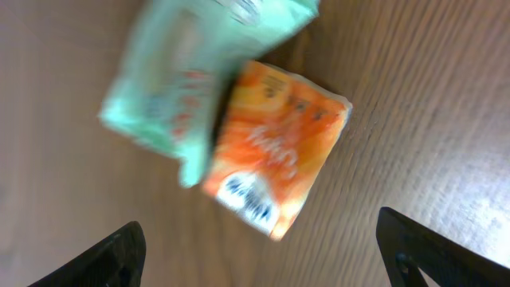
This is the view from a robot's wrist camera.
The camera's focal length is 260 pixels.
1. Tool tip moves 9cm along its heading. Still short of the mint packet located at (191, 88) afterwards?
no
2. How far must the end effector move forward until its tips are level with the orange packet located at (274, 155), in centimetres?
That'd be 4.0cm.
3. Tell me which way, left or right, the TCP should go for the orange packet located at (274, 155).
right
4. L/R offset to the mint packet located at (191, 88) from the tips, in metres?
It's 0.031m left.
